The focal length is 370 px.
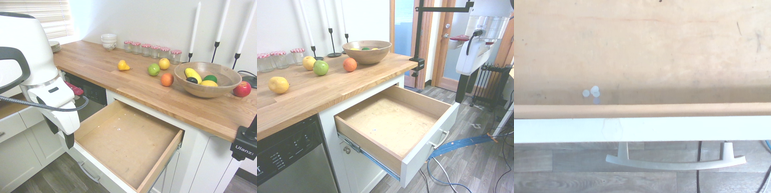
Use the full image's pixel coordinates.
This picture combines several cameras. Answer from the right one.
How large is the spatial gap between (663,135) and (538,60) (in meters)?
0.183

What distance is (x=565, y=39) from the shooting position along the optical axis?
419 millimetres

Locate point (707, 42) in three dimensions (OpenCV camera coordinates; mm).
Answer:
(73, -60, 431)

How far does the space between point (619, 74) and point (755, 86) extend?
151 millimetres

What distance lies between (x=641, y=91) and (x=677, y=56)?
57mm

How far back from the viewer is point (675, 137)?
0.313m

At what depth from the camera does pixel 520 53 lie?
0.414 m

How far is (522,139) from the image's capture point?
0.994ft

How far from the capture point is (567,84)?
41.4 cm

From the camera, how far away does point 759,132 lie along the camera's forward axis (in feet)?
1.048

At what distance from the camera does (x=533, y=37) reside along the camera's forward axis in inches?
16.43

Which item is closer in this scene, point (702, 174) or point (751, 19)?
point (751, 19)

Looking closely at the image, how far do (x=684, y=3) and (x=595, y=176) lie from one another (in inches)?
30.38

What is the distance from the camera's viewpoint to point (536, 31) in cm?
41.8

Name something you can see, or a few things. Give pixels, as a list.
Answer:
- handle (677, 166)

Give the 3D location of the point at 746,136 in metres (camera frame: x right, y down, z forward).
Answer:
(0.086, 0.033, 0.319)

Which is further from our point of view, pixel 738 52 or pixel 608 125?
pixel 738 52

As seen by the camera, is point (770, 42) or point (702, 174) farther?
point (702, 174)
